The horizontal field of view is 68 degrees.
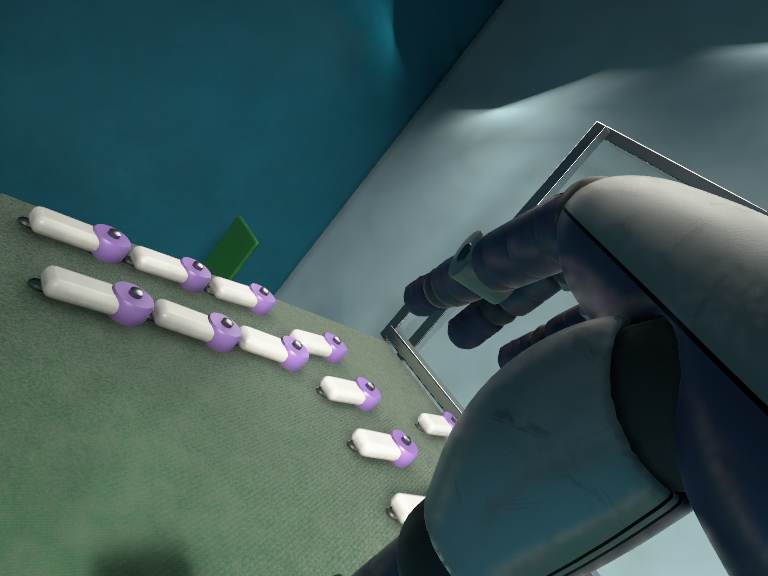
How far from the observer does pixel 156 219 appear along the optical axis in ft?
9.516

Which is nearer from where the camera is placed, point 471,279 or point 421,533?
point 421,533

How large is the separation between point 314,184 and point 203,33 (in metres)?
1.016

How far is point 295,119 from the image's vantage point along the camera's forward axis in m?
2.963

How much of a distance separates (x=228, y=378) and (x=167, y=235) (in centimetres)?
223.9

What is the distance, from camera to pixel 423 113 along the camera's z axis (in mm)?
3294

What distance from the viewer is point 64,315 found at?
0.811 m

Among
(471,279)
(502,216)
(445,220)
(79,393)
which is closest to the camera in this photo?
(471,279)

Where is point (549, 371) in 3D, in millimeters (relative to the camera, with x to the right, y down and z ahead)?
(24, 12, 83)

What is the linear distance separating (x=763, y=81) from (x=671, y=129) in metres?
0.348

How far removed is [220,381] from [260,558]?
33.5 cm

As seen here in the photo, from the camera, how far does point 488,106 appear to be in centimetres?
300.9

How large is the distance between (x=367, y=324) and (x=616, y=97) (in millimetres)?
1634

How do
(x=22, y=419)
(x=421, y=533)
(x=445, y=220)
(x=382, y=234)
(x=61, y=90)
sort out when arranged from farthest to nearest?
1. (x=382, y=234)
2. (x=445, y=220)
3. (x=61, y=90)
4. (x=22, y=419)
5. (x=421, y=533)

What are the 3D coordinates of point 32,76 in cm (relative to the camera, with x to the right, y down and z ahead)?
(-140.5, -84.6, 226.5)

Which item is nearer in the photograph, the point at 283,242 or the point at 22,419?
the point at 22,419

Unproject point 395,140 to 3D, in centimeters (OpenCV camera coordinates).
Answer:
(6.8, -87.7, 336.9)

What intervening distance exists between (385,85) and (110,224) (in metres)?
1.608

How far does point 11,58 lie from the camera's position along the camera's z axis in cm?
219.5

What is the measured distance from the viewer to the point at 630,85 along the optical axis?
253.9cm

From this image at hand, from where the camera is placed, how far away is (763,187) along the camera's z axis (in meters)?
2.083

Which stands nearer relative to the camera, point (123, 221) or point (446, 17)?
point (123, 221)

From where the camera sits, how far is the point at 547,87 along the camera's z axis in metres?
2.813
